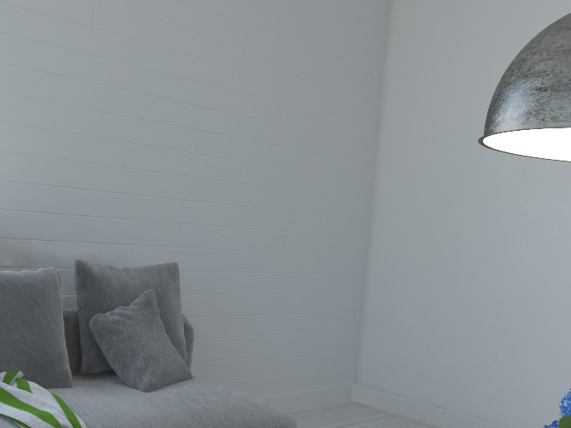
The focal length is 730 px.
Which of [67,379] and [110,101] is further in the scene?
[110,101]

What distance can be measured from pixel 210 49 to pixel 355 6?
1453 mm

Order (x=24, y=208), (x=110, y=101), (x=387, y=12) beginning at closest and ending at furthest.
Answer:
(x=24, y=208), (x=110, y=101), (x=387, y=12)

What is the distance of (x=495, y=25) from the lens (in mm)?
5157

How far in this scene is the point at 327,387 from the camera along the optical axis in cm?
560

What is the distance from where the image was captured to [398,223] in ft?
18.5

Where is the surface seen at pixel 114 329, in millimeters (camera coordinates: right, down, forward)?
(-828, 561, 3580)

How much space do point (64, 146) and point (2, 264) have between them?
71cm

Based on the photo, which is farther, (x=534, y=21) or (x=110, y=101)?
(x=534, y=21)

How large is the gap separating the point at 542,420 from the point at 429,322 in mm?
1077

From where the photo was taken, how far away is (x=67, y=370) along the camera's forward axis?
11.0 feet

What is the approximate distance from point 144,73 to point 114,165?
57 centimetres

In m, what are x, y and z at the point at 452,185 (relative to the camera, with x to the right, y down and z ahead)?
(1.21, -0.21, 5.31)

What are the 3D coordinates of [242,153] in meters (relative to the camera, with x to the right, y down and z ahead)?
(-0.28, -0.40, 4.93)

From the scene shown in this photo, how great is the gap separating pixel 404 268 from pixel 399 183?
0.66 metres

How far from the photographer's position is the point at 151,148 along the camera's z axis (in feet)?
14.6

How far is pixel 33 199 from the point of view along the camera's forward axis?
3965 mm

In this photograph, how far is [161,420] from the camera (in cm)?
309

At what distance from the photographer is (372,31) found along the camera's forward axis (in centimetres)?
576

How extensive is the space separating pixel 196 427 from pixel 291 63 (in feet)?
9.45

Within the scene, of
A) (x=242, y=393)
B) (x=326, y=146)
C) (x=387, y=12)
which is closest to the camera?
(x=242, y=393)

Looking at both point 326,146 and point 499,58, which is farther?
point 326,146

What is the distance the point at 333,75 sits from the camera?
5.49 metres
